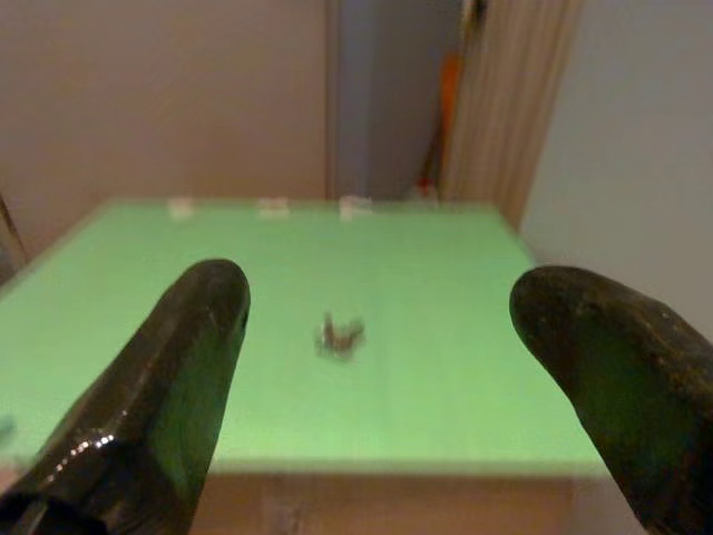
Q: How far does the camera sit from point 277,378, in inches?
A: approximately 13.9 in
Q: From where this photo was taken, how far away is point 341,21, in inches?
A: approximately 38.9 in
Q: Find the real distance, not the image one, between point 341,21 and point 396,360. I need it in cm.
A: approximately 87.8 cm
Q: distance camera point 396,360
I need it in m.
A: approximately 0.375 m
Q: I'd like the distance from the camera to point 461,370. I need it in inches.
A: approximately 14.5 in
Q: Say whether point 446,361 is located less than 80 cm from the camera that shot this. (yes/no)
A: yes
